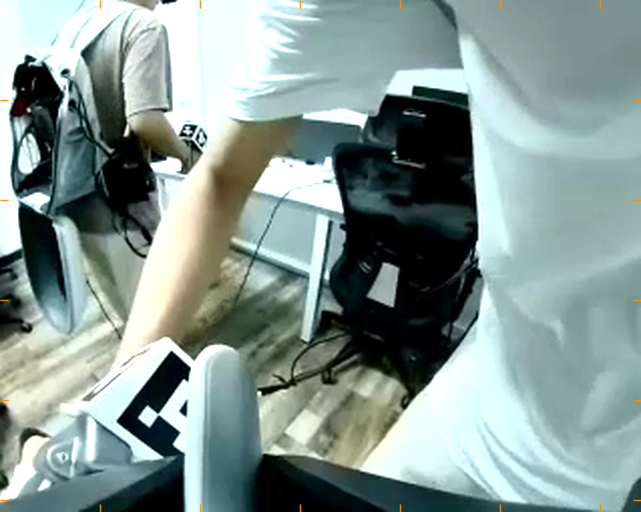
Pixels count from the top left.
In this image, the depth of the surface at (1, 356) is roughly 100.5 centimeters.
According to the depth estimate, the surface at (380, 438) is 115.9 centimeters from the camera.
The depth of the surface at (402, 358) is 147.1 centimeters.
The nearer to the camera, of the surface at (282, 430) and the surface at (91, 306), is the surface at (282, 430).
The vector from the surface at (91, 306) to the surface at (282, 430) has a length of 143.1 centimeters.
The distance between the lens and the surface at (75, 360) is 114.8 centimeters.
